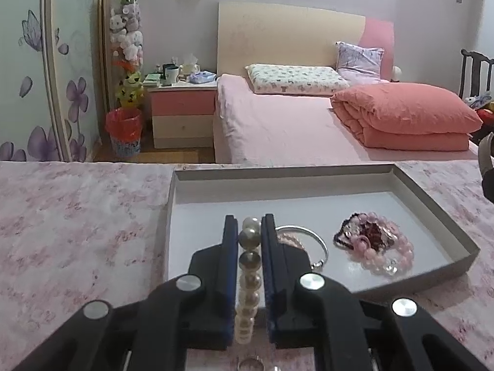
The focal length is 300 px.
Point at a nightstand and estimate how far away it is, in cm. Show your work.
Location: (183, 108)
Endpoints: (181, 81), (183, 147)
Apparent size = sqrt((183 - 181)**2 + (147 - 81)**2) = 66 px
Actual size ~ 46.2 cm
Depth = focal length * actual size / apparent size = 300 * 46.2 / 66 = 210.0 cm
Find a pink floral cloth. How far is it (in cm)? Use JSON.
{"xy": [23, 243], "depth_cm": 26.2}
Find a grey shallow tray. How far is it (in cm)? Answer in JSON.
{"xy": [311, 197], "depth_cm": 39.4}
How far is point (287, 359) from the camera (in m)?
0.191
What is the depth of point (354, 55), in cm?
214.4
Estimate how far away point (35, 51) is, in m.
1.099
